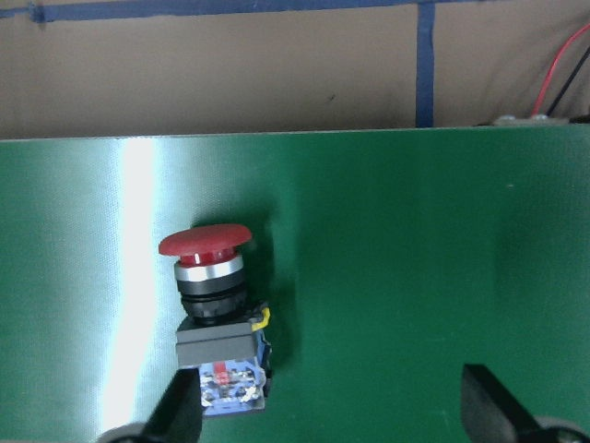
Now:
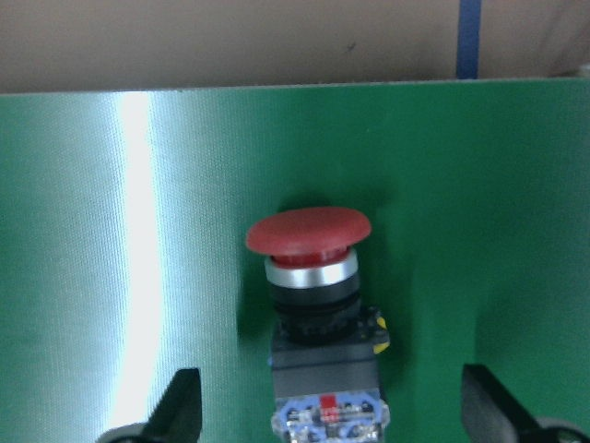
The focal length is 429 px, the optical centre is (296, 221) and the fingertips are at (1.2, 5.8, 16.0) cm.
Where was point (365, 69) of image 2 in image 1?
[343, 115]
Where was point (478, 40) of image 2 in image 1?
[433, 93]
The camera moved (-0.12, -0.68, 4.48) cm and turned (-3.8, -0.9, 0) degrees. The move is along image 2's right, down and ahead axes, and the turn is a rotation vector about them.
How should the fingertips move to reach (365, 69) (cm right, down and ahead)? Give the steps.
In image 1: (343, 115)
Lens distortion: small
With the camera's turn undone = (343, 115) rotated by (3.8, 0.9, 0) degrees = (351, 84)
Shift in y = 84 - 69 = 15 px
Pixels from centre = 84 - 221 = -137 px
Depth = (focal length × move down - pixels from centre × move ahead) / shift = (429 × (-0.68) - (-137) × 4.48) / 15 = (-291.72 - (-613.76)) / 15 = 322.04 / 15 = 21.5 cm
Right of the camera = (x - centre x) × depth / focal length = (365 - 296) × 21.5 / 429 = 3.5 cm
Down from the camera = (y - centre y) × depth / focal length = (69 - 221) × 21.5 / 429 = -7.6 cm
Offset = (right, down, depth) - fingertips = (3.5, -7.6, 21.5) - (1.2, 5.8, 16.0) = (2.3, -13.4, 5.5) cm
Between the fingers? no
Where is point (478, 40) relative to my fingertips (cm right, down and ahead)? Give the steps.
In image 1: (433, 93)
Lens distortion: small
With the camera's turn undone = (433, 93) rotated by (3.8, 0.9, 0) degrees = (444, 61)
Shift in x = 444 - 478 = -34 px
Pixels from centre = 444 - 296 = 148 px
Depth = (focal length × move right - pixels from centre × move ahead) / shift = (429 × (-0.12) - 148 × 4.48) / (-34) = (-51.48 - 663.04) / (-34) = -714.52 / (-34) = 21.0 cm
Right of the camera = (x - centre x) × depth / focal length = (478 - 296) × 21.0 / 429 = 8.9 cm
Down from the camera = (y - centre y) × depth / focal length = (40 - 221) × 21.0 / 429 = -8.9 cm
Offset = (right, down, depth) - fingertips = (8.9, -8.9, 21.0) - (1.2, 5.8, 16.0) = (7.7, -14.7, 5.0) cm
Between the fingers? no
